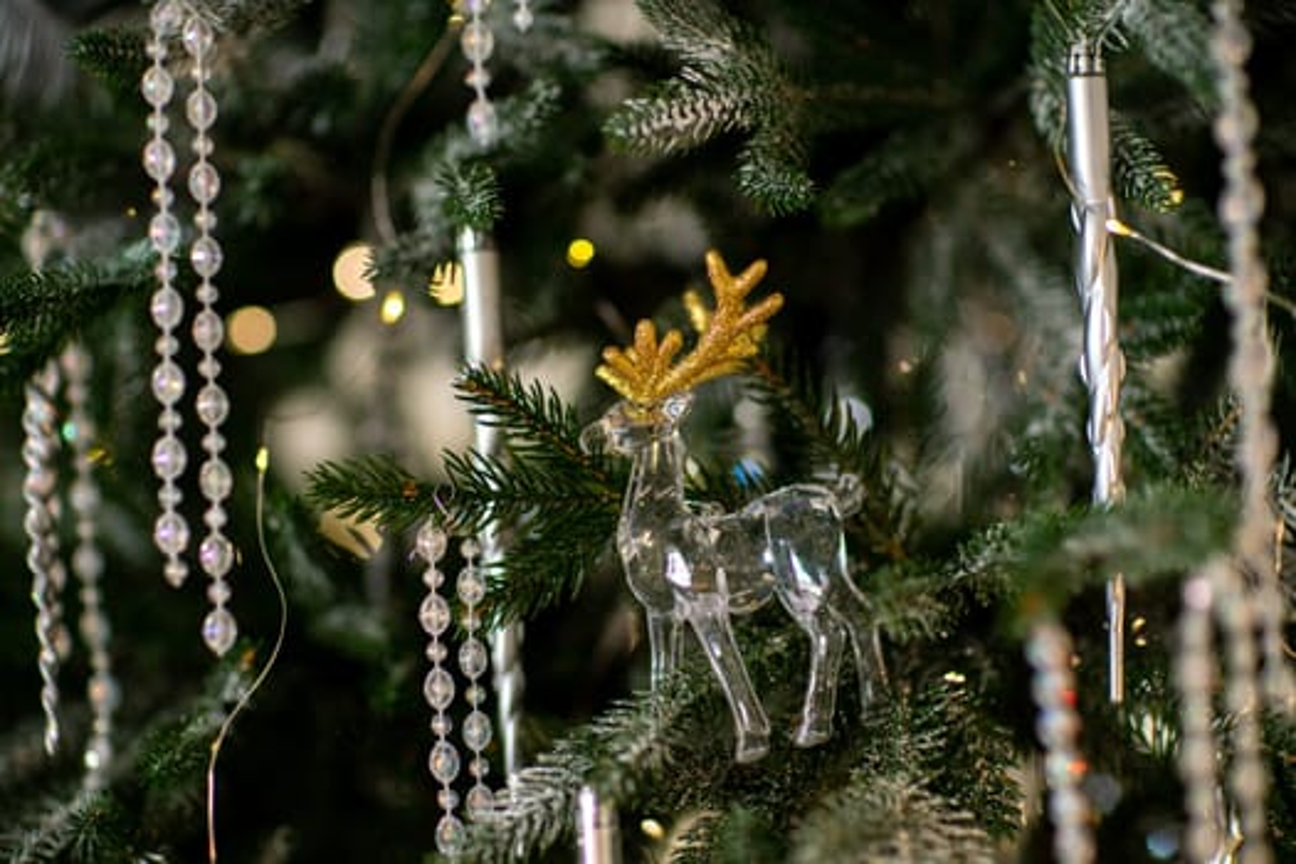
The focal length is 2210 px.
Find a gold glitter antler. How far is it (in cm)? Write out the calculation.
Location: (707, 354)
Edge pixels: (618, 391), (781, 294)
Span in pixels = √((781 − 618)² + (391 − 294)²) = 190 px
Actual span ≈ 4.6 cm
Depth = focal length × actual span / span in pixels = 2210 × 4.6 / 190 = 53.5 cm
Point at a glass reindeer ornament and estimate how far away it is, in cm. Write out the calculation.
Location: (729, 544)
Edge pixels: (650, 322), (803, 746)
Span in pixels = √((803 − 650)² + (746 − 322)²) = 451 px
Actual span ≈ 11.0 cm
Depth = focal length × actual span / span in pixels = 2210 × 11.0 / 451 = 53.9 cm
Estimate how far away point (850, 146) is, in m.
0.676
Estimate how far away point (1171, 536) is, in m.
0.438
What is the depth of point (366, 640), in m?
0.643
